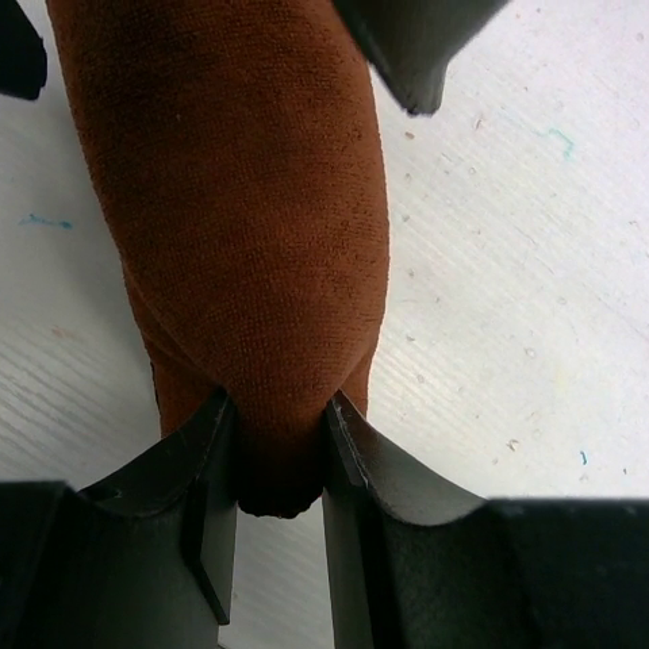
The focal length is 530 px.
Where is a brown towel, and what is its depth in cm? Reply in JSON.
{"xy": [225, 114], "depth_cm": 12.2}
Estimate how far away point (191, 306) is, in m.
0.123
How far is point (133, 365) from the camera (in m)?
0.176
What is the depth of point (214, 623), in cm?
9.3
